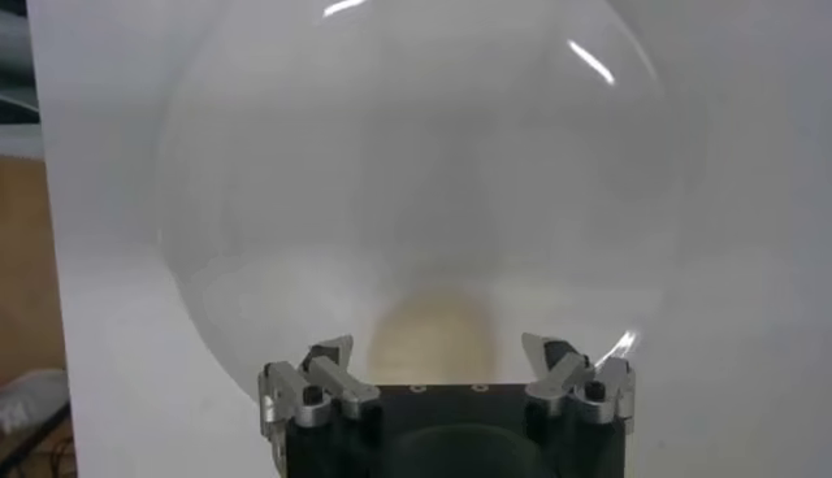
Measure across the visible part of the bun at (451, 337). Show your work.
Actual span ~ 7.8 cm
Endpoints: (373, 337), (494, 337)
Span in pixels = 494 - 373 = 121 px
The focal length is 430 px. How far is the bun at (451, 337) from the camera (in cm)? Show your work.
Depth = focal length * actual span / span in pixels = 430 * 7.8 / 121 = 27.7 cm
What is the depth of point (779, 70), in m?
0.278
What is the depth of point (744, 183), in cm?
28.4
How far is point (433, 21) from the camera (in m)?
0.256
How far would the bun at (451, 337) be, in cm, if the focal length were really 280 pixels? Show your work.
Depth = focal length * actual span / span in pixels = 280 * 7.8 / 121 = 18.0 cm
